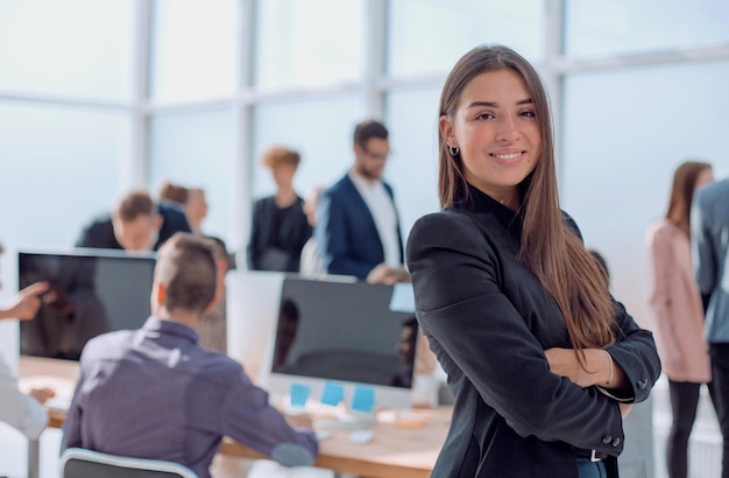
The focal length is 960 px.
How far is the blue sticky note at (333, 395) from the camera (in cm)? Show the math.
Endpoints: (332, 381), (332, 406)
Real span: about 7.3 cm
Span in pixels = 406 - 381 = 25 px
Depth = focal length * real span / span in pixels = 960 * 7.3 / 25 = 280.3 cm
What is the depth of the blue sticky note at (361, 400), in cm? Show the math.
Endpoints: (362, 386), (362, 412)
Real span: about 7.8 cm
Span in pixels = 412 - 386 = 26 px
Depth = focal length * real span / span in pixels = 960 * 7.8 / 26 = 288.0 cm
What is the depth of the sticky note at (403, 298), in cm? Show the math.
Endpoints: (402, 283), (402, 313)
Real span: about 8.7 cm
Span in pixels = 313 - 283 = 30 px
Depth = focal length * real span / span in pixels = 960 * 8.7 / 30 = 278.4 cm
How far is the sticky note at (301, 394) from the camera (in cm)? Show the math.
Endpoints: (299, 383), (299, 407)
Real span: about 7.5 cm
Span in pixels = 407 - 383 = 24 px
Depth = focal length * real span / span in pixels = 960 * 7.5 / 24 = 300.0 cm
